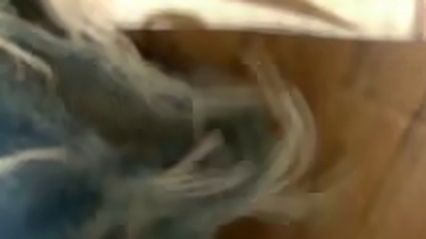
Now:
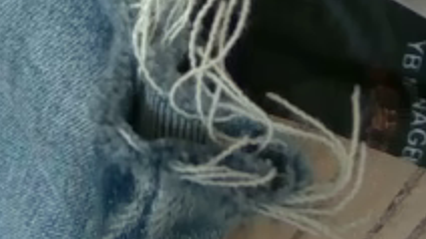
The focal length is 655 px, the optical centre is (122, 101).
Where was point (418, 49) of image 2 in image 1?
out of view
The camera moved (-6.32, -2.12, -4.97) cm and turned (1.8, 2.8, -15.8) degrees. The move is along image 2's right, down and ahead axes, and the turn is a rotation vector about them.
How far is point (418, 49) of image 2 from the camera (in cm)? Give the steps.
In image 1: out of view, so can't triangulate
Estimated depth ≈ 11.6 cm
